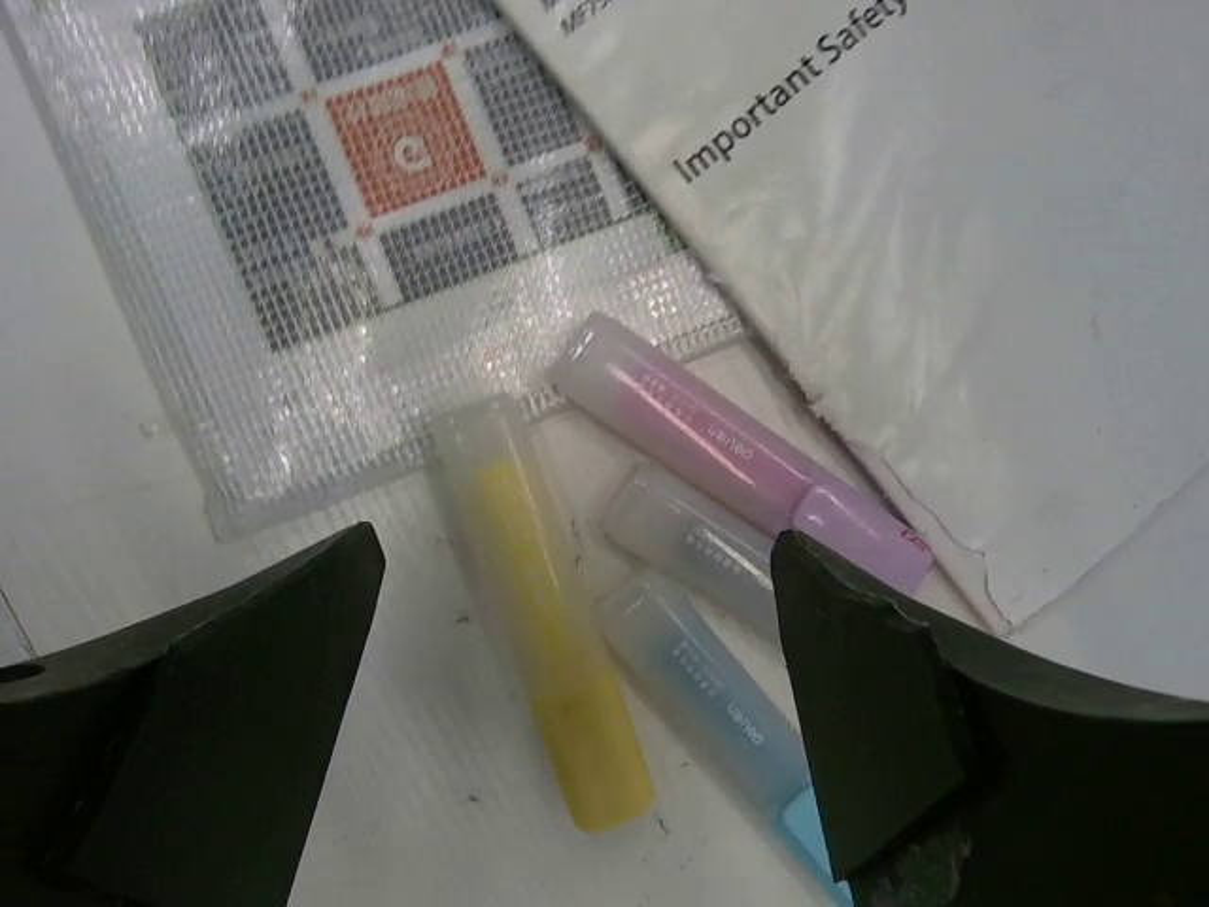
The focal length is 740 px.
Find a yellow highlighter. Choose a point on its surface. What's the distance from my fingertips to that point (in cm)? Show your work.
Where the fingertips would meet: pixel (573, 546), depth: about 14.9 cm
Yellow highlighter: pixel (505, 505), depth: about 19.2 cm
Ahead = object depth - fingertip depth = 19.2 - 14.9 = 4.3 cm
Right of the fingertips: about -1.9 cm
Down from the fingertips: about -0.6 cm
Straight-line distance = sqrt(ahead^2 + right^2 + down^2) = sqrt(4.3^2 + (-1.9)^2 + (-0.6)^2) = 4.7 cm
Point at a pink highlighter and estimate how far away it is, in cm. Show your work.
Location: (611, 373)
Edges: (569, 343), (919, 587)
Size in pixels = sqrt((919 - 569)^2 + (587 - 343)^2) = 427 px
Real size: about 11.6 cm
Distance = focal length * real size / size in pixels = 740 * 11.6 / 427 = 20.1 cm
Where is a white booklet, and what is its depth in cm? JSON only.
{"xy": [947, 197], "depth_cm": 20.1}
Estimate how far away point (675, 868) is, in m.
0.21
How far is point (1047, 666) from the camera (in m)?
0.08
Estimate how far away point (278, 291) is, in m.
0.19
